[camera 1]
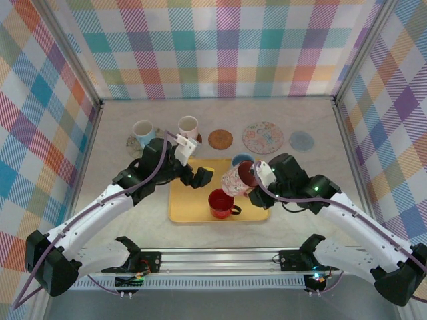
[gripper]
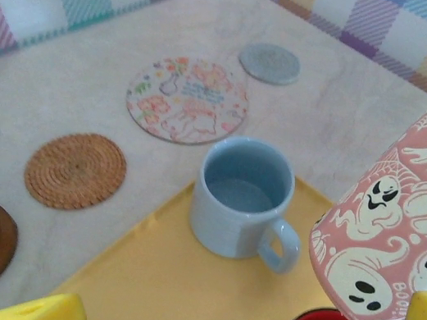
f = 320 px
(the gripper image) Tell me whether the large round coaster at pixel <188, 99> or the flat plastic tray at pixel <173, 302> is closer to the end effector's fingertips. flat plastic tray
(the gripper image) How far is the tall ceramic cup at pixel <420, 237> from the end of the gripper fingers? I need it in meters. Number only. 0.088
